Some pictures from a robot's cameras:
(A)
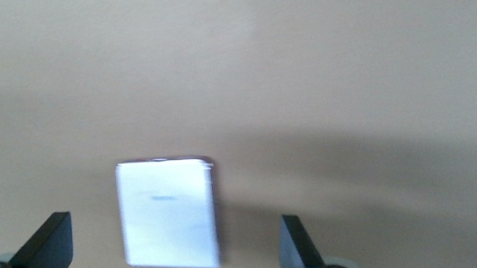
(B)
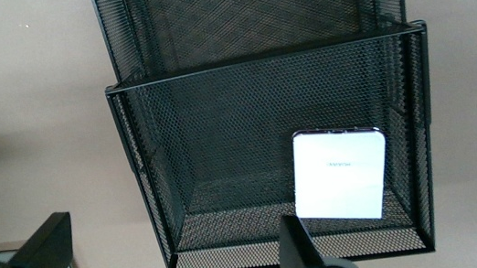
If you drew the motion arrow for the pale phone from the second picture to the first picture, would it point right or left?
left

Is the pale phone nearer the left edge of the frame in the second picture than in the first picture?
no

